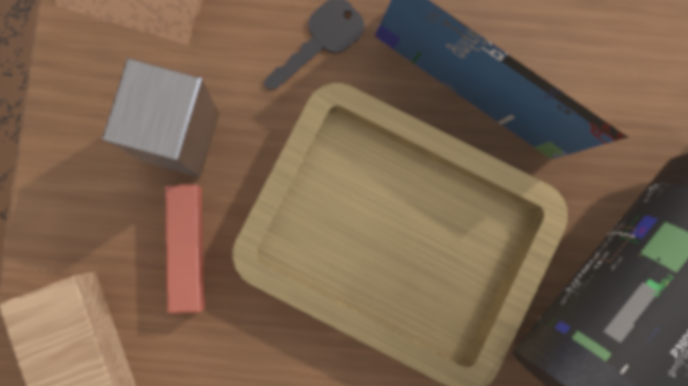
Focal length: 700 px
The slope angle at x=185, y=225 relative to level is 1°.
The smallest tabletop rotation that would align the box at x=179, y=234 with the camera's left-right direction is 88°.
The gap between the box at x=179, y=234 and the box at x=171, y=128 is 4 millimetres.
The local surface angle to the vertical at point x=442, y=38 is 0°.
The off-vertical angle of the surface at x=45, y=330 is 90°.
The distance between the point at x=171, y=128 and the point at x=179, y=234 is 61 millimetres.
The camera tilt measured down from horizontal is 84°.
